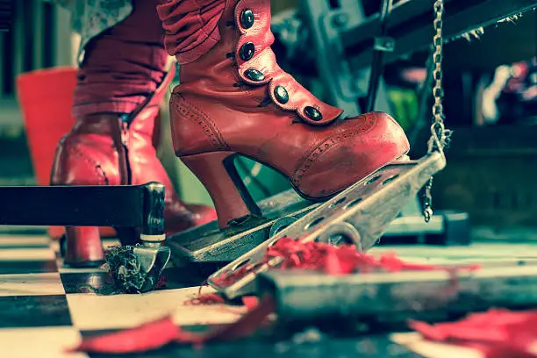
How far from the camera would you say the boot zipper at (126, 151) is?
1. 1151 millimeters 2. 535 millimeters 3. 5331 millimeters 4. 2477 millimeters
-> 1
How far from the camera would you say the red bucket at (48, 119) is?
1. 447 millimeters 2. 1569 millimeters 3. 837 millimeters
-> 2
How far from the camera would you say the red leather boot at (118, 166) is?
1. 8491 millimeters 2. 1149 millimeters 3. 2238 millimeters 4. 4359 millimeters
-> 2
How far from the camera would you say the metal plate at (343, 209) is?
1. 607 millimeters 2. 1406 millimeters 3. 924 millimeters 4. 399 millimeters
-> 3
